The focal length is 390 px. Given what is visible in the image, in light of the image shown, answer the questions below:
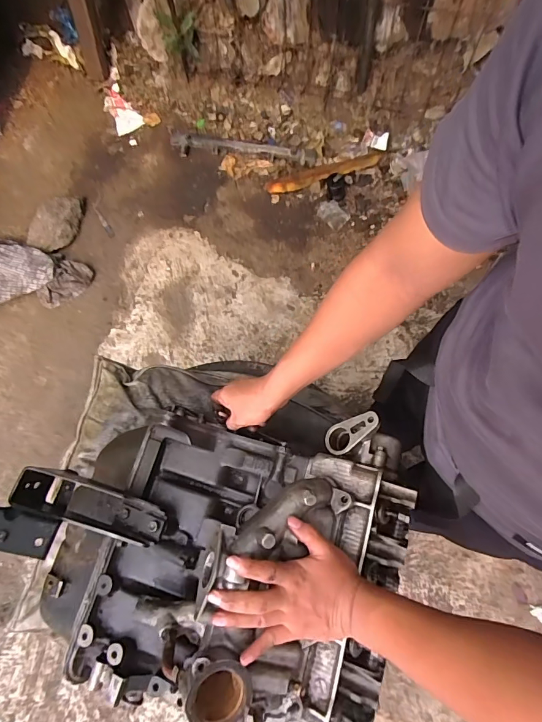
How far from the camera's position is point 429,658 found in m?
0.309

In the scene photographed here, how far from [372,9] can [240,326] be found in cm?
102.9

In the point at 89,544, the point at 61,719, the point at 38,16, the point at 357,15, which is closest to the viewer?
the point at 89,544

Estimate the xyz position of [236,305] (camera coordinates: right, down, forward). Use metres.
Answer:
(-0.120, -0.195, 1.382)

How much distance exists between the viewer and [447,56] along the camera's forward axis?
1233 mm

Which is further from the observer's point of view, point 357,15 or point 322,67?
point 322,67

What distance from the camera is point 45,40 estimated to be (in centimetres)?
163.3

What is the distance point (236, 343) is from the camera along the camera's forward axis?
1350mm

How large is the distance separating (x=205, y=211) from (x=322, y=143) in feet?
1.675

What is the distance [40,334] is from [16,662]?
0.957 metres

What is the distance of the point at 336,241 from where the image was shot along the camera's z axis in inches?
54.77

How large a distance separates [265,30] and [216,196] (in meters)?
0.577

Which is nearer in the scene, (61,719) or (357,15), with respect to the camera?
(61,719)

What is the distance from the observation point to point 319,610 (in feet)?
1.323

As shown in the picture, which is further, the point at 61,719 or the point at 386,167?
the point at 386,167

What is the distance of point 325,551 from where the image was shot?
418mm

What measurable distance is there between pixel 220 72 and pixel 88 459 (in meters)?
1.487

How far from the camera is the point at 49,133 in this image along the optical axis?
1.548 m

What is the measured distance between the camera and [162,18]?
139.6cm

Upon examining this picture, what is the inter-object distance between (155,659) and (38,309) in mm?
1220

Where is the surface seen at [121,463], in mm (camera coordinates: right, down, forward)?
(-229, 157, 600)

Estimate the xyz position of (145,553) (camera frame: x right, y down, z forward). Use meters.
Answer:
(-0.167, 0.255, 0.521)

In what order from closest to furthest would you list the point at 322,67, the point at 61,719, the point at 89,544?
the point at 89,544 < the point at 61,719 < the point at 322,67
